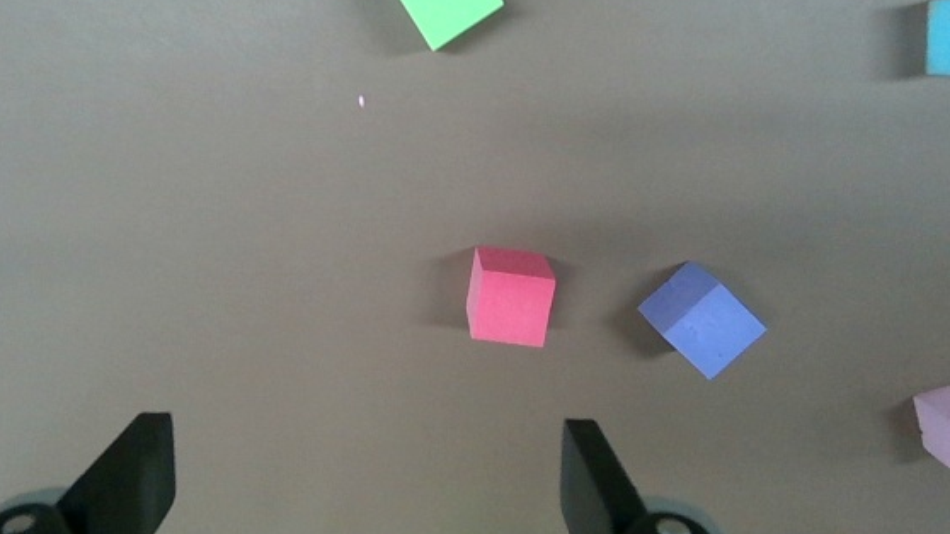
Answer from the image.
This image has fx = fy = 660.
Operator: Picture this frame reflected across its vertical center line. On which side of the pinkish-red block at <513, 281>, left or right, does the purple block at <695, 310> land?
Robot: Left.
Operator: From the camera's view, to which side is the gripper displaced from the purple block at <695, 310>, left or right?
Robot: Left.
